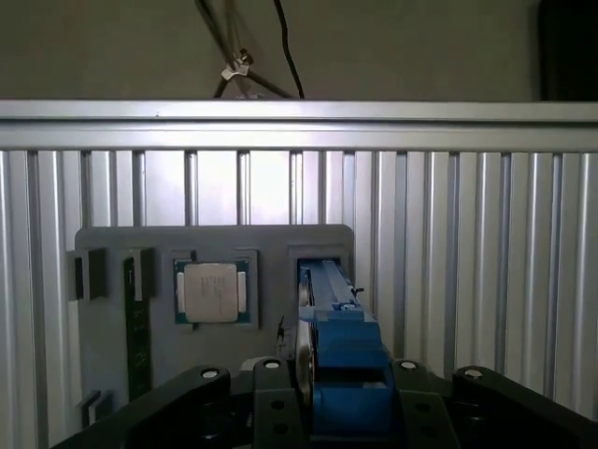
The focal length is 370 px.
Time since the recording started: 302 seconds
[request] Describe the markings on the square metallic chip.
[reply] It has faint lines of small printed text on its silvery top.
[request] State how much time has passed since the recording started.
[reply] 302 seconds
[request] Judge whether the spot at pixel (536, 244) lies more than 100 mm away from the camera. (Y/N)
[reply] Y
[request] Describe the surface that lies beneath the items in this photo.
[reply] It is a silvery, ribbed metal surface with long parallel grooves.
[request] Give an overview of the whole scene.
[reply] A grey holder with slots sits on a grooved metal surface, holding a square computer chip and a narrow green board. A blue object is at the gripper's black fingers at the bottom, over the right side of the holder. Beyond the metal edge there is a dull grey-brown area with some dark cables.
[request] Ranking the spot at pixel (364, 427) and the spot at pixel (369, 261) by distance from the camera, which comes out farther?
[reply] spot at pixel (369, 261)
